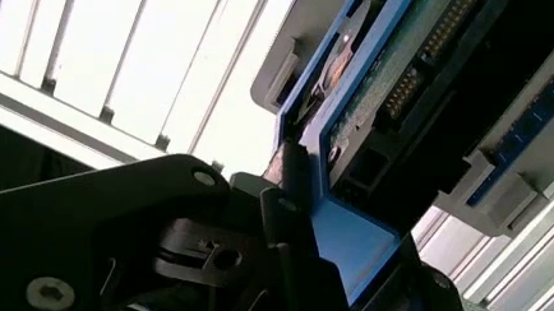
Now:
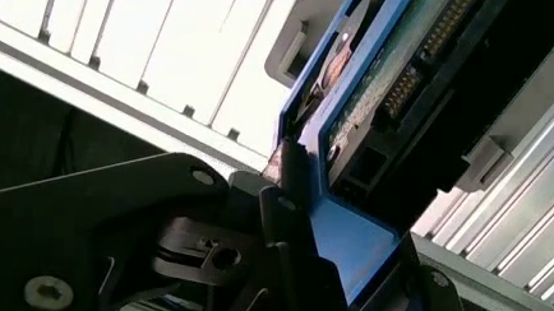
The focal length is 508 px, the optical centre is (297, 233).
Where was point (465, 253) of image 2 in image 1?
[486, 302]
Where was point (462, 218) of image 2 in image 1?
[484, 264]
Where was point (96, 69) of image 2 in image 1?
[50, 94]
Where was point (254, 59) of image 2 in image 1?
[238, 83]
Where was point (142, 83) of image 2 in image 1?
[106, 110]
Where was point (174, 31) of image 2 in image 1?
[141, 51]
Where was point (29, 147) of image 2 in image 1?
[17, 158]
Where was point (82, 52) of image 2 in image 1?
[32, 74]
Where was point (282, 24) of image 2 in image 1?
[271, 43]
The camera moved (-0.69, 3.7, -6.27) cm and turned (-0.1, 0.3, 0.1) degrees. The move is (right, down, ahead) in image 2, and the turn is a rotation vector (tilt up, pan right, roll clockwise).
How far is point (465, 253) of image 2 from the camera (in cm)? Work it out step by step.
In image 1: (486, 302)
Lens distortion: small
Without the rotation = (486, 302) rotated by (0.1, -0.3, -0.1) degrees = (483, 301)
Disparity in y = 301 - 253 = 48 px
Pixels from centre = 301 - 233 = 68 px
Depth = (focal length × move down - pixels from centre × move ahead) / disparity = (508 × 3.7 - 68 × (-6.27)) / 48 = (1879.6 - (-426.36)) / 48 = 2305.96 / 48 = 48.0 cm
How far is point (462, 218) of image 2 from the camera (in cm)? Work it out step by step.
In image 1: (484, 264)
Lens distortion: small
Without the rotation = (484, 264) rotated by (0.1, -0.3, -0.1) degrees = (481, 263)
Disparity in y = 263 - 218 = 45 px
Pixels from centre = 263 - 233 = 30 px
Depth = (focal length × move down - pixels from centre × move ahead) / disparity = (508 × 3.7 - 30 × (-6.27)) / 45 = (1879.6 - (-188.1)) / 45 = 2067.7 / 45 = 45.9 cm
